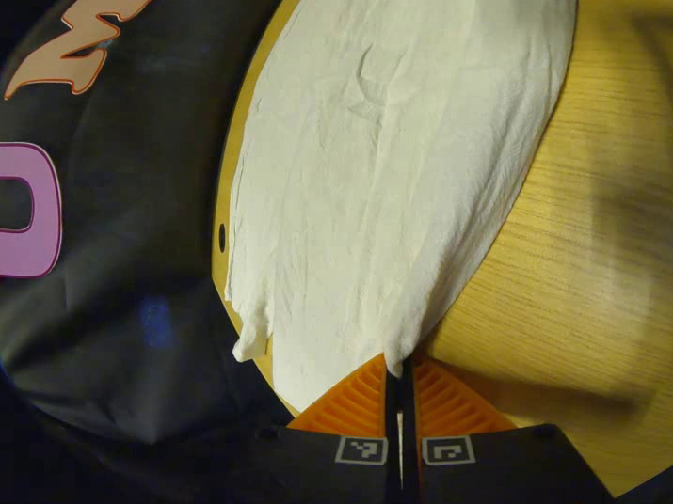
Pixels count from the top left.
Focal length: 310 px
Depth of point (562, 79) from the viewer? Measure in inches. 2.4 inches
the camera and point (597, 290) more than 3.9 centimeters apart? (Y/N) Y
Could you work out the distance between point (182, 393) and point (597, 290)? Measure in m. 0.725 meters
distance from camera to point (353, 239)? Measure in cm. 15.6 centimeters
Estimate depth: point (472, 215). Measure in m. 0.095 meters
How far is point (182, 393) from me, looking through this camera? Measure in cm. 53.6 centimeters
